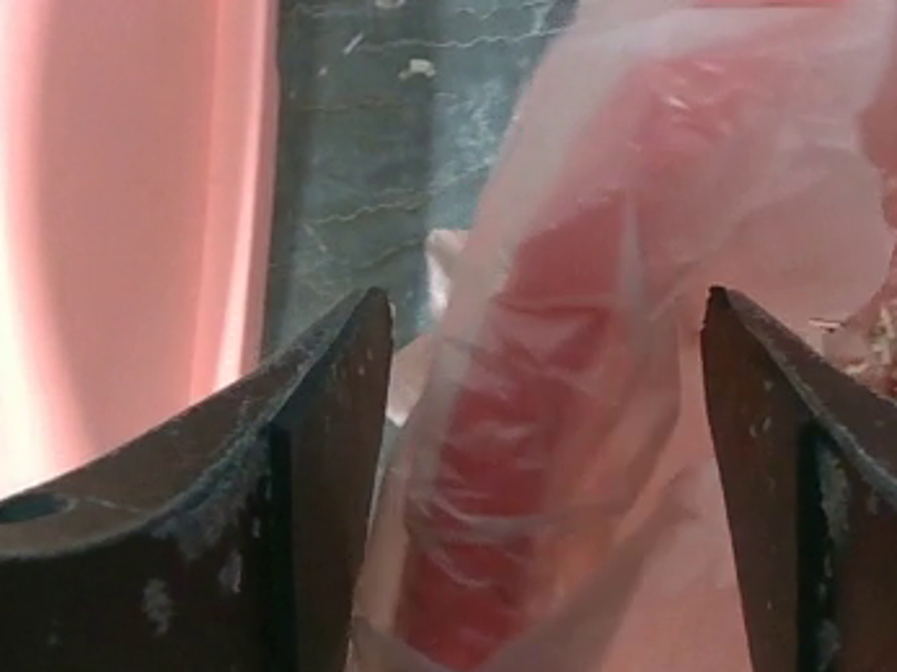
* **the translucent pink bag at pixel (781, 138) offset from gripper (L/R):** Right 2.9 centimetres
